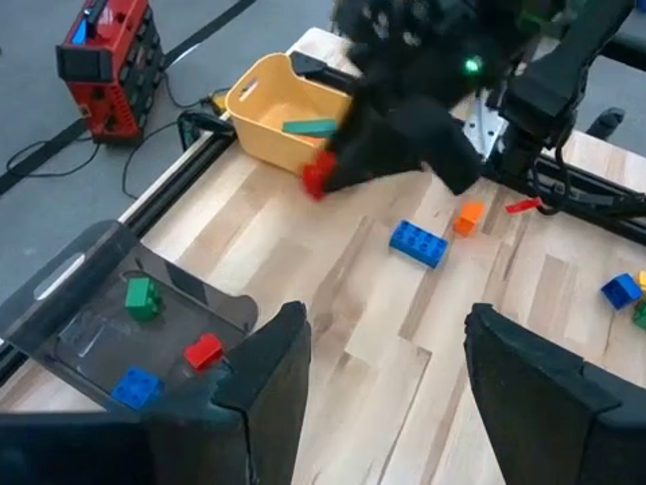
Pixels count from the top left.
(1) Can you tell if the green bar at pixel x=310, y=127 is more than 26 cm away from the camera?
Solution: yes
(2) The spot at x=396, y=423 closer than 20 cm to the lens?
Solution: no
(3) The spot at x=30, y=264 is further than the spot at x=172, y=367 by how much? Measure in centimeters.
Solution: 98.7 cm
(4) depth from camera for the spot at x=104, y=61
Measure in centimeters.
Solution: 143.8 cm
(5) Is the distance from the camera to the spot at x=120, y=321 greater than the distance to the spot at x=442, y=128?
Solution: yes
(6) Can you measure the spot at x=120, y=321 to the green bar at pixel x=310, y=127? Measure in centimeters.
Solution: 35.3 cm
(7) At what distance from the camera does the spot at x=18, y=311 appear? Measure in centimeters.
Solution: 39.9 cm
